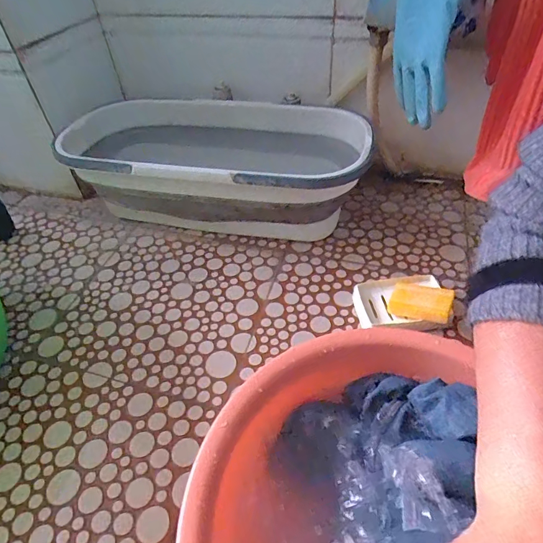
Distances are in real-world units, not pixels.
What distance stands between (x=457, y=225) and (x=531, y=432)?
56.1 centimetres

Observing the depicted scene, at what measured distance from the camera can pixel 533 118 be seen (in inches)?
19.07

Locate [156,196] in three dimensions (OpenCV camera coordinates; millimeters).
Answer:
(-189, -124, 637)

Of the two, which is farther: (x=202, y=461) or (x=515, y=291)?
(x=202, y=461)

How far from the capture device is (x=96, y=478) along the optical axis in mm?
439

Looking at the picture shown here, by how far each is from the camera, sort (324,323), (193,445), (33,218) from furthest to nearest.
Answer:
(33,218), (324,323), (193,445)

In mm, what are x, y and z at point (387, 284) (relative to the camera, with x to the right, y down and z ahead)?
(177, 19, 593)

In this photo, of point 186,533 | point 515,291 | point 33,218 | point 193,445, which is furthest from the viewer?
point 33,218

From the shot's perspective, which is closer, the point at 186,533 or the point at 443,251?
the point at 186,533

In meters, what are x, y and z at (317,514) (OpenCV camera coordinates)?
(0.042, 0.220, 0.352)

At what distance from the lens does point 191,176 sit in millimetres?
579

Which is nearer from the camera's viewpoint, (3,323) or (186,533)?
(186,533)

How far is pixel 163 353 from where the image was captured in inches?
21.80

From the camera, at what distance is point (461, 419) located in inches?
14.00

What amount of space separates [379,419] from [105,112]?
70.0 cm

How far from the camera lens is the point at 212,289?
0.633m

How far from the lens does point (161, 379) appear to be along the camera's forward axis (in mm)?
525

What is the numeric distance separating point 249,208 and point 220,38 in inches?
14.59

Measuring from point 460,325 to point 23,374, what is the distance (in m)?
0.614

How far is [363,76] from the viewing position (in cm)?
73.7

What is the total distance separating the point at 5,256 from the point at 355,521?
71.4cm

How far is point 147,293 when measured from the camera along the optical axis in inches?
24.79

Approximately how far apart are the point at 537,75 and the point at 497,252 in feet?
1.055
